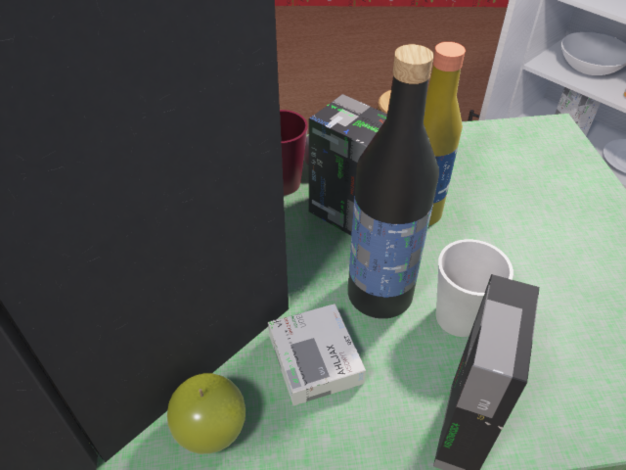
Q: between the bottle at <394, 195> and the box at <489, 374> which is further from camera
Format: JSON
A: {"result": "bottle"}
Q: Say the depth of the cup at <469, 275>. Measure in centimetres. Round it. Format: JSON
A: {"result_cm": 63}
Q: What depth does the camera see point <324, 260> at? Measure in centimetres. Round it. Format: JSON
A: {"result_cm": 70}
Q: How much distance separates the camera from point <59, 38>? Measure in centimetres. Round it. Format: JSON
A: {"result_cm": 30}
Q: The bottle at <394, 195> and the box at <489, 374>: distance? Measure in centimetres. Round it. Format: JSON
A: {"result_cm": 18}
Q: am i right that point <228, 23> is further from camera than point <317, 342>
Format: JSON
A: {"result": false}
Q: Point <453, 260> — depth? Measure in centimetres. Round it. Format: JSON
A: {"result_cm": 62}
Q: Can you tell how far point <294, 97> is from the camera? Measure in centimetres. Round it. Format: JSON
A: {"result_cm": 262}
